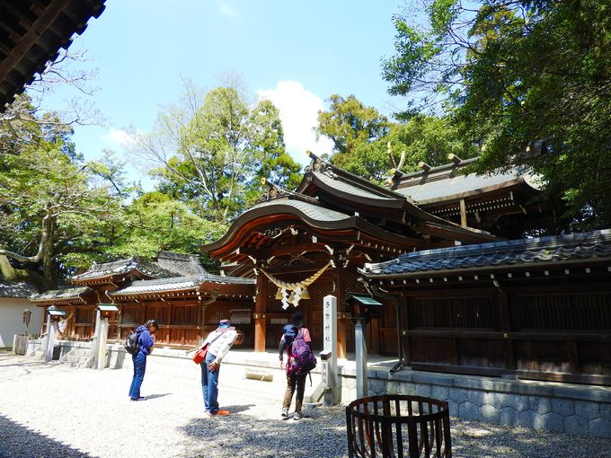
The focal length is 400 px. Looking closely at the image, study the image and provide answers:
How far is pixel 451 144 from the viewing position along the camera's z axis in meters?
21.6

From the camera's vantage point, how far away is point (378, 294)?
8.40 m

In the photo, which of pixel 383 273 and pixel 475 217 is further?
pixel 475 217

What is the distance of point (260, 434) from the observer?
600cm

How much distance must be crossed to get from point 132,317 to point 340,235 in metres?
10.9

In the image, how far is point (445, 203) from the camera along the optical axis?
13.4m

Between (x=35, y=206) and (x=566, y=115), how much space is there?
1966 cm

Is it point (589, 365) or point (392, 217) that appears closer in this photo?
point (589, 365)

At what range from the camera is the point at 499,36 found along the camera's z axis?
19.7ft

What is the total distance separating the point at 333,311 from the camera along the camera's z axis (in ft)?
27.5

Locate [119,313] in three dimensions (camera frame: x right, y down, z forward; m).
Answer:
(-7.68, 3.52, 16.77)

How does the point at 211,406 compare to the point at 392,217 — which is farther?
the point at 392,217

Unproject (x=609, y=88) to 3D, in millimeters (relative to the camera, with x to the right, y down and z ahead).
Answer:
(3764, -1740, 5012)

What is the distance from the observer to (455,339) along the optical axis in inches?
300

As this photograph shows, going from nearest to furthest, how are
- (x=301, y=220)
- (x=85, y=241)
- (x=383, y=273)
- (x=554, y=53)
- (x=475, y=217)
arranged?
(x=554, y=53) → (x=383, y=273) → (x=301, y=220) → (x=475, y=217) → (x=85, y=241)

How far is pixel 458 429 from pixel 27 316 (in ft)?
68.2

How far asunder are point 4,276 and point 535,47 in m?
28.6

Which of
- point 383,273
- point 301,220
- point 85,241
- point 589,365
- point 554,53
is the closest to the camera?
point 554,53

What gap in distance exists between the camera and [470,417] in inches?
268

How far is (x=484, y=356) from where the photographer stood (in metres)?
7.28

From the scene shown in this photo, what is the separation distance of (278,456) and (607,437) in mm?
4506

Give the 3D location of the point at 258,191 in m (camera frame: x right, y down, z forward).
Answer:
(-3.16, -2.50, 27.17)

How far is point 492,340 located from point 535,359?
2.34 ft
